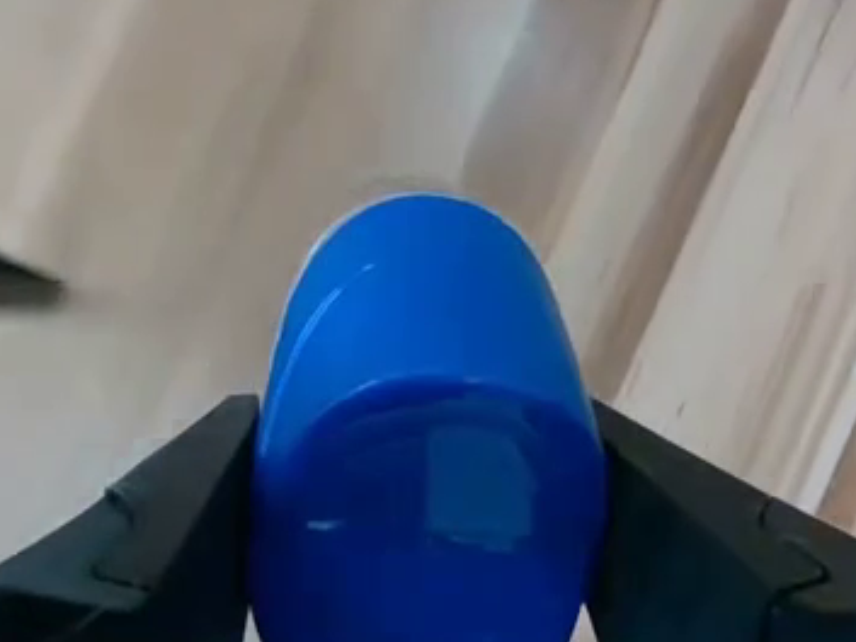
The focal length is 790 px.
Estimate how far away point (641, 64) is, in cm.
29.2
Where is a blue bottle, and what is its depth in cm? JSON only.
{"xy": [425, 461], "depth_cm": 8.0}
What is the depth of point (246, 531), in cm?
8.7
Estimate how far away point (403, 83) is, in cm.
29.0
